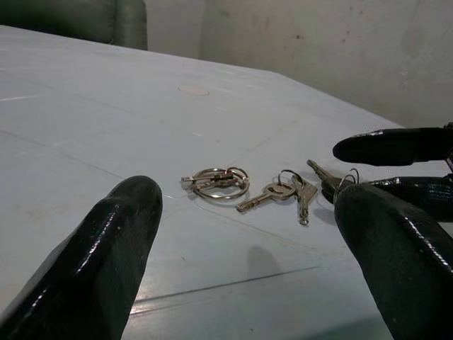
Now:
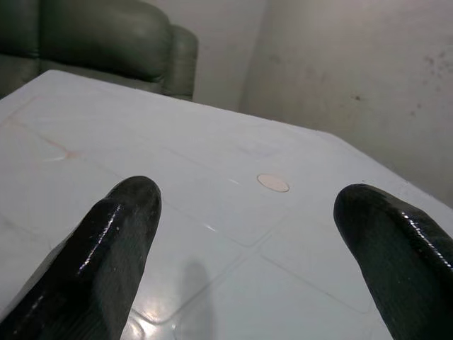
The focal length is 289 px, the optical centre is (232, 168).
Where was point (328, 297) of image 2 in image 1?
[229, 138]
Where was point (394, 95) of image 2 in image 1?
[328, 26]
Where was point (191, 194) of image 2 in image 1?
[119, 92]
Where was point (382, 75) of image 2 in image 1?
[316, 9]
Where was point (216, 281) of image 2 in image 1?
[129, 127]
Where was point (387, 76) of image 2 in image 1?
[320, 9]
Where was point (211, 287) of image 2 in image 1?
[123, 129]
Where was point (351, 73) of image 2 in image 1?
[290, 13]
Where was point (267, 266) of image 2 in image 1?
[179, 124]
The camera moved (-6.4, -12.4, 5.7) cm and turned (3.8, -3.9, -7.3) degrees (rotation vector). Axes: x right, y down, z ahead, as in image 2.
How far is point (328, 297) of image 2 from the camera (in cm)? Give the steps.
Match in image 1: (229, 138)
Lens distortion: small
With the camera's turn undone = (229, 138) rotated by (-3.8, 3.9, 7.3) degrees = (251, 158)
Disparity in y = 158 − 297 = -139 px
Pixels from centre = 158 − 168 = -10 px
Depth = (focal length × move down − pixels from centre × move ahead) ÷ disparity = (289 × (-12.4) − (-10) × 5.7) ÷ (-139) = (-3583.6 − (-57)) ÷ (-139) = -3526.6 ÷ (-139) = 25.4 cm
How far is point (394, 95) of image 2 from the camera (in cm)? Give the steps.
Match in image 1: (328, 26)
Lens distortion: small
With the camera's turn undone = (328, 26) rotated by (-3.8, 3.9, 7.3) degrees = (363, 60)
Disparity in y = 60 − 95 = -35 px
Pixels from centre = 60 − 168 = -108 px
Depth = (focal length × move down − pixels from centre × move ahead) ÷ disparity = (289 × (-12.4) − (-108) × 5.7) ÷ (-35) = (-3583.6 − (-615.6)) ÷ (-35) = -2968 ÷ (-35) = 84.8 cm
